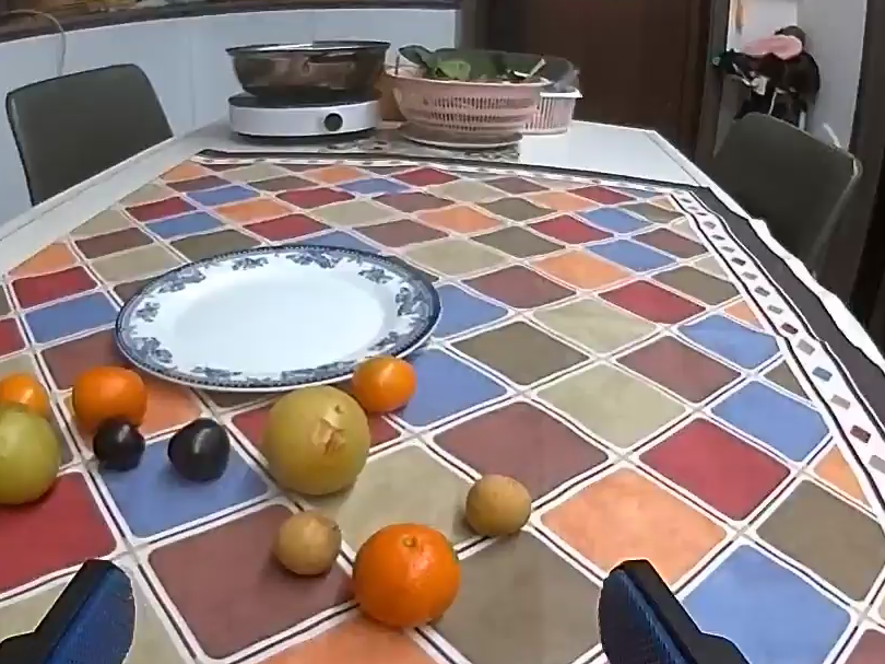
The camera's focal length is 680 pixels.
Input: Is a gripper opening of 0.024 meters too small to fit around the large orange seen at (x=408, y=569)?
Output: yes
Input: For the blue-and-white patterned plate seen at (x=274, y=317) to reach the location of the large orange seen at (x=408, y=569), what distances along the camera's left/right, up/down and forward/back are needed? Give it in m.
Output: 0.078 meters right / 0.110 meters down / 0.230 meters back
